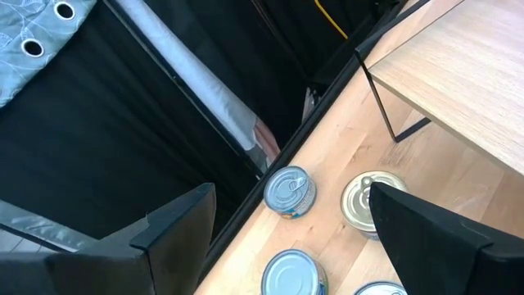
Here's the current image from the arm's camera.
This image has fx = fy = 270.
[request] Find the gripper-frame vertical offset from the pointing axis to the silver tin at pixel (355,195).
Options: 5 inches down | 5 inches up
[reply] 5 inches down
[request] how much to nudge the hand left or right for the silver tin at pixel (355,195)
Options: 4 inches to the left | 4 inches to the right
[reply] 4 inches to the right
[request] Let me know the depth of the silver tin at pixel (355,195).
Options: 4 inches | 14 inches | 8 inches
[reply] 14 inches
